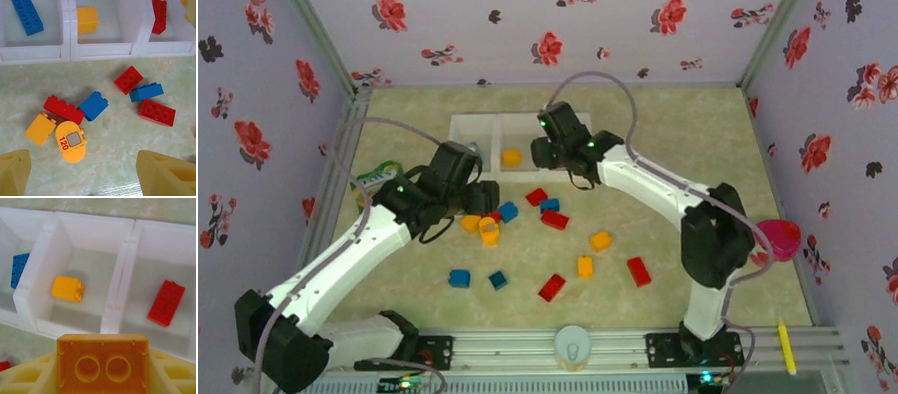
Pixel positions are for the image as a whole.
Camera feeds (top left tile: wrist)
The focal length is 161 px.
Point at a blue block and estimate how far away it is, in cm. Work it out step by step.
Position in the image: (93, 105)
Edges: (85, 114), (102, 97)
Apparent span = √((102 - 85)² + (114 - 97)²) = 24 px
Physical span ≈ 3.9 cm
Distance from the camera = focal length · physical span / apparent span = 161 · 3.9 / 24 = 26.2 cm
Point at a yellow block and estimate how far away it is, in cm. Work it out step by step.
Position in the image: (40, 129)
Edges: (32, 140), (48, 119)
Apparent span = √((48 - 32)² + (140 - 119)²) = 26 px
Physical span ≈ 3.8 cm
Distance from the camera = focal length · physical span / apparent span = 161 · 3.8 / 26 = 23.5 cm
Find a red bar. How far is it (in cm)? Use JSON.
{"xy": [63, 109], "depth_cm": 25.1}
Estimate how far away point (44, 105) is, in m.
0.25
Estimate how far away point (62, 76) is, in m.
0.29
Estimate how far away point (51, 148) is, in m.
0.27
